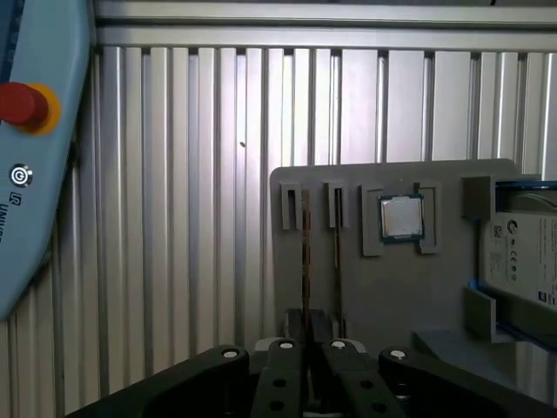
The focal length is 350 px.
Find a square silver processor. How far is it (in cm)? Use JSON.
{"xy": [401, 211], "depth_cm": 27.4}
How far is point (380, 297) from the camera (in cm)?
28.9
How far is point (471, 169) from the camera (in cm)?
28.4
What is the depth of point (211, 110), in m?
0.287
